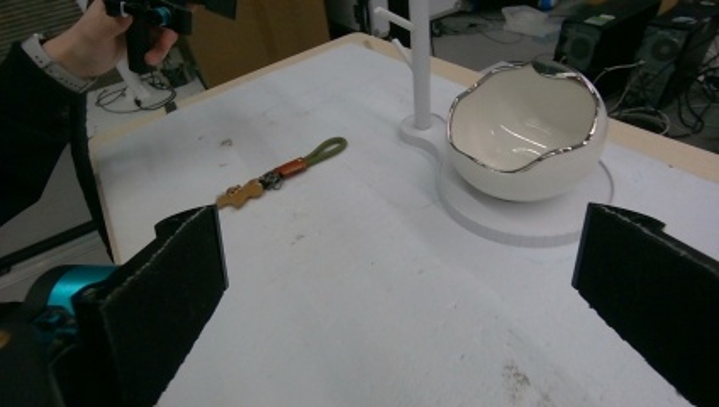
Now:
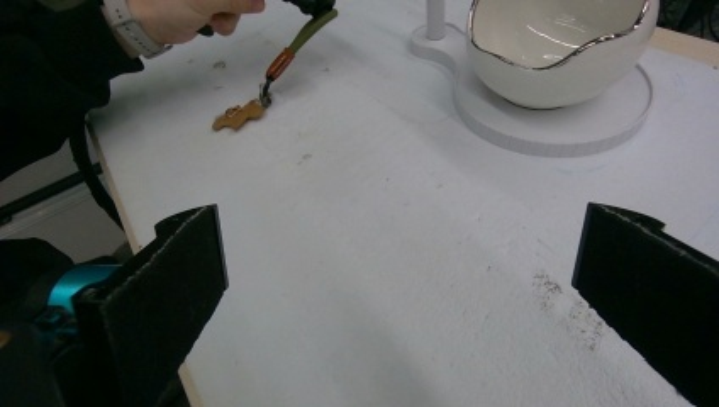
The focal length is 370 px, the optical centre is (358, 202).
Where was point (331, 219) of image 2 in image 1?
[318, 301]
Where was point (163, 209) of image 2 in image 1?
hidden
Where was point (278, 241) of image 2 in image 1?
[268, 321]
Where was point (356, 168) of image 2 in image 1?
[345, 251]
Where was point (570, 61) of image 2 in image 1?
[535, 167]
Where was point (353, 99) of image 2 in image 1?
[346, 182]
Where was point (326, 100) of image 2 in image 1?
[321, 182]
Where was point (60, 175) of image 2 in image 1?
[65, 227]
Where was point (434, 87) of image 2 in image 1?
[420, 173]
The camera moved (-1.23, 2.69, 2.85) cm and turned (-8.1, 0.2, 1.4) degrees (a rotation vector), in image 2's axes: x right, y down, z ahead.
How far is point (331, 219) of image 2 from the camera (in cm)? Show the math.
Match in image 1: (318, 301)
Lens distortion: small
Without the rotation = (318, 301) rotated by (8.1, -0.2, -1.4) degrees = (320, 248)
Parallax in y = 248 − 219 = 29 px
Pixels from centre = 248 − 202 = 46 px
Depth = (focal length × move down − pixels from centre × move ahead) ÷ parallax = (370 × 2.69 − 46 × 2.85) ÷ 29 = (995.3 − 131.1) ÷ 29 = 864.2 ÷ 29 = 29.8 cm
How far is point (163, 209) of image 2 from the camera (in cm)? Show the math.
Match in image 1: hidden, so can't triangulate
Estimated depth ≈ 33.2 cm
